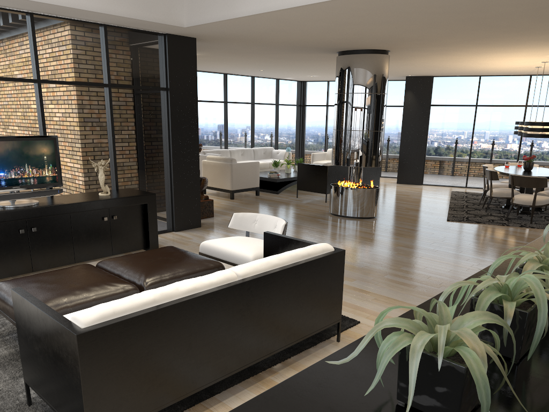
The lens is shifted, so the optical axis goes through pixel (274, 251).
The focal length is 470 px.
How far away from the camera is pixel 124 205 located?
5633mm

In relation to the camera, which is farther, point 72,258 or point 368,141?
point 368,141

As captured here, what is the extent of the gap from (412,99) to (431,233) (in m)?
6.16

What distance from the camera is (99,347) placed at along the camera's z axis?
2.18 metres

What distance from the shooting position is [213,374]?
9.03 ft

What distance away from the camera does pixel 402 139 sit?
1245cm

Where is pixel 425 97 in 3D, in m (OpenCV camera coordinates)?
(3.84, -3.90, 12.00)

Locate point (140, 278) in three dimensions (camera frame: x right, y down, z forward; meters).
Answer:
(-1.05, 0.21, 3.73)

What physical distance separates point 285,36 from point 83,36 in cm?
257

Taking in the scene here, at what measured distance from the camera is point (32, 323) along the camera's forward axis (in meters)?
2.46

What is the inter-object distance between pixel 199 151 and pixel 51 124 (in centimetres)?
213

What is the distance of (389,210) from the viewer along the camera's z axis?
910 cm

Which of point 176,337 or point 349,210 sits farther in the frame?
point 349,210

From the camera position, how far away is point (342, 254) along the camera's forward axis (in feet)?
11.4

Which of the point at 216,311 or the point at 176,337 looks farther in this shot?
the point at 216,311

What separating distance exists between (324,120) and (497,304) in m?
13.8

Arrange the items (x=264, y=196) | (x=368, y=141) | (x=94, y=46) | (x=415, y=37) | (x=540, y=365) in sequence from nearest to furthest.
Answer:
(x=540, y=365), (x=94, y=46), (x=415, y=37), (x=368, y=141), (x=264, y=196)

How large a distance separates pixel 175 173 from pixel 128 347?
4910 mm

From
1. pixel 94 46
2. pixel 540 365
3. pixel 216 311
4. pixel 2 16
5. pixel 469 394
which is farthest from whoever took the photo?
pixel 94 46

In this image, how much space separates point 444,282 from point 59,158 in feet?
14.6

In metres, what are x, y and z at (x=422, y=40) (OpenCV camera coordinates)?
(2.05, -2.92, 6.56)

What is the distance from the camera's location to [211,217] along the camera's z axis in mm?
8150

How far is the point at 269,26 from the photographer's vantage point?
18.7ft
